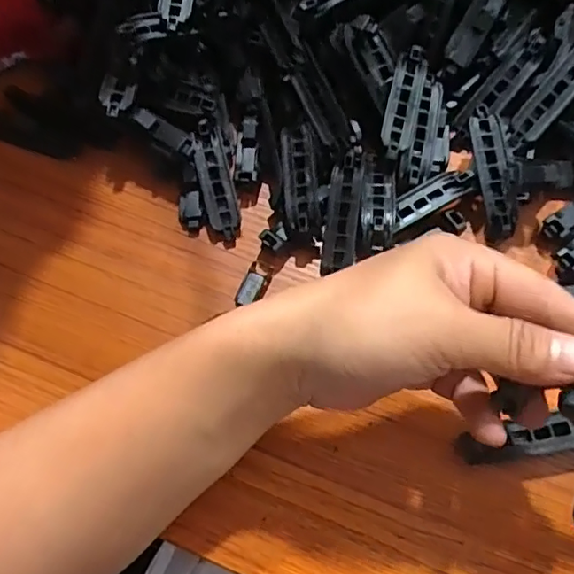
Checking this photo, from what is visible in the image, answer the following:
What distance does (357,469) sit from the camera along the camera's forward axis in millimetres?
272

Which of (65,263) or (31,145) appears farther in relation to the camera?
(31,145)

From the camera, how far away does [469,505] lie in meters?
0.264

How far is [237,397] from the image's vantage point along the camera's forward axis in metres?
0.205

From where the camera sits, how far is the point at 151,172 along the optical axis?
341 millimetres

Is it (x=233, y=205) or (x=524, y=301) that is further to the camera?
(x=233, y=205)

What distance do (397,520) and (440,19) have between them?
0.912ft

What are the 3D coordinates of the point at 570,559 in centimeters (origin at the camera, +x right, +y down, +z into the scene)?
(13.1, 12.5, 25.4)

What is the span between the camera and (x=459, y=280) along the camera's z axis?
192mm

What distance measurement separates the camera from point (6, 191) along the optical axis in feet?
1.150

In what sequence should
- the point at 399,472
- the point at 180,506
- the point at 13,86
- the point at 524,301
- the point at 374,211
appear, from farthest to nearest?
the point at 13,86, the point at 374,211, the point at 399,472, the point at 180,506, the point at 524,301

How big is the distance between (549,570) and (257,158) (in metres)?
0.261

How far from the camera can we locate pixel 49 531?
0.695 ft

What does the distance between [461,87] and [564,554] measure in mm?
255

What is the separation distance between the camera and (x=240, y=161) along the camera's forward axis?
1.095 feet

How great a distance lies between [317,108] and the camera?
0.313m

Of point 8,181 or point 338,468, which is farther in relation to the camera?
point 8,181

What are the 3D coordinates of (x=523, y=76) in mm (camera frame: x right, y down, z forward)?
(139, -124, 324)

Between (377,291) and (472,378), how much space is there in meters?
0.067

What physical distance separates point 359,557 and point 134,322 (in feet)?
0.551

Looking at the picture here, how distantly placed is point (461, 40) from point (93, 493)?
0.301 metres

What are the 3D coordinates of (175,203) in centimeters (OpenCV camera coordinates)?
(-6.8, -5.1, 33.5)

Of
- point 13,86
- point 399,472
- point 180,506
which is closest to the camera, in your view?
point 180,506
